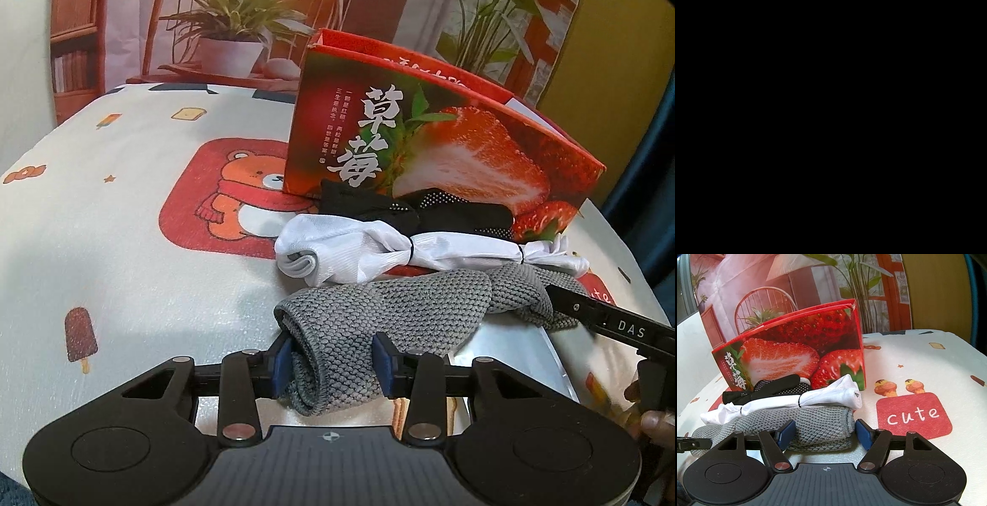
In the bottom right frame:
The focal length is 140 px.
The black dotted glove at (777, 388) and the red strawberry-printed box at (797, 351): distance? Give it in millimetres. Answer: That's roughly 68 millimetres.
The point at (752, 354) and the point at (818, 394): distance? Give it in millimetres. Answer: That's roughly 148 millimetres.
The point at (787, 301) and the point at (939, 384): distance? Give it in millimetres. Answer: That's roughly 670 millimetres.
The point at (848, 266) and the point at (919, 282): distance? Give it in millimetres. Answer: That's roughly 307 millimetres.
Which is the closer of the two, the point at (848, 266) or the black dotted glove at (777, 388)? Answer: the black dotted glove at (777, 388)
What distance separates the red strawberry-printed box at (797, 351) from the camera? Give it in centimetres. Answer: About 20 centimetres.
